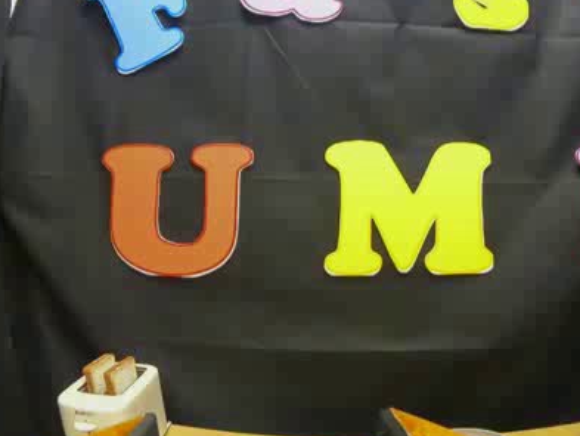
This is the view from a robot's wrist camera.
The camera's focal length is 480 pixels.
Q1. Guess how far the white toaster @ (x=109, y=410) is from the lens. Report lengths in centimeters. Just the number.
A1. 57.1

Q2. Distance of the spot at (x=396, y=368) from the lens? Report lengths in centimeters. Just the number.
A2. 83.9

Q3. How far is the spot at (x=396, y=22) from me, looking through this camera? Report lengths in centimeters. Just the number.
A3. 87.8

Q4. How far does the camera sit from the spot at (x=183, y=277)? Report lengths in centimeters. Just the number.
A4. 88.5

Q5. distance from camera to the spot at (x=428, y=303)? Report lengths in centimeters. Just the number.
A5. 85.0

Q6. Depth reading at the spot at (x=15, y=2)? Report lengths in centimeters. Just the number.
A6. 87.7

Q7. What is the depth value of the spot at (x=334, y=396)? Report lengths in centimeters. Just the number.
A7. 83.5

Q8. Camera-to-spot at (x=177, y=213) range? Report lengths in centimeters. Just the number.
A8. 90.4

